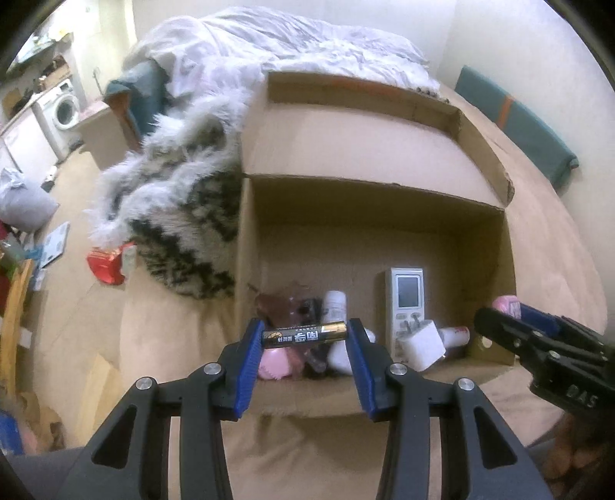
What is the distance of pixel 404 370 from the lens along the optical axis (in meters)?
0.072

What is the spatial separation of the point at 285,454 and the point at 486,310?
0.229 metres

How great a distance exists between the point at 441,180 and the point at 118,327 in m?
1.006

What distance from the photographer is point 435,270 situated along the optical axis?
282 millimetres

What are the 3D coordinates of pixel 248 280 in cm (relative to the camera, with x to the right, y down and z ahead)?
(-4.7, 1.6, 19.2)

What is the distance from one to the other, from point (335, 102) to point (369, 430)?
40.8cm

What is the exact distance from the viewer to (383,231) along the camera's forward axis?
0.939 ft

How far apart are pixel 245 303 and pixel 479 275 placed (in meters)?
0.278

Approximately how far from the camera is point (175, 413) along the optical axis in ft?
0.202

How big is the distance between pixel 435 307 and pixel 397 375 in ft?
0.798

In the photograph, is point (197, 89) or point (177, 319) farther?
point (197, 89)

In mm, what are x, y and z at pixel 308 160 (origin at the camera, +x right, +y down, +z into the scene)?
(3, -87, 191)

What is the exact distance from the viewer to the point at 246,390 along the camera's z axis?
76 mm

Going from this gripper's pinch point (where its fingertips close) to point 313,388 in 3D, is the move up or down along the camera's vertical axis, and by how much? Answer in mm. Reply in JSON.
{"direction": "down", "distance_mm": 85}

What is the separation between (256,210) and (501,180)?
288 millimetres

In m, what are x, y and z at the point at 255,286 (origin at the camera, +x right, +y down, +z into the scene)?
(-0.050, 0.026, 0.235)

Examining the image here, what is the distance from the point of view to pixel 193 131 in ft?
0.730

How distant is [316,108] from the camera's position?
0.258 meters

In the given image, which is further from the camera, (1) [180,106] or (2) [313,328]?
(1) [180,106]

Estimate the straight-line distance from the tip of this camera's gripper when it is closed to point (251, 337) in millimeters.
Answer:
40

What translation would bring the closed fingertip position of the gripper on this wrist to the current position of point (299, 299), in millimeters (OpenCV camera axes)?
(-6, 4, 113)

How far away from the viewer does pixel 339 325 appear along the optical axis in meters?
0.113

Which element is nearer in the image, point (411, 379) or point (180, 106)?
point (411, 379)

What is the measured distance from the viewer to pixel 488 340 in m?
0.215

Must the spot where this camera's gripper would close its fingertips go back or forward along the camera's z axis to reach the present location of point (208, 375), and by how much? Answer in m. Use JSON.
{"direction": "back", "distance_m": 0.060}

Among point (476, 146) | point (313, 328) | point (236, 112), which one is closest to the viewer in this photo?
point (313, 328)

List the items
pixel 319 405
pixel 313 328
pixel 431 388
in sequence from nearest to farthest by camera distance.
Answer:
pixel 431 388
pixel 313 328
pixel 319 405
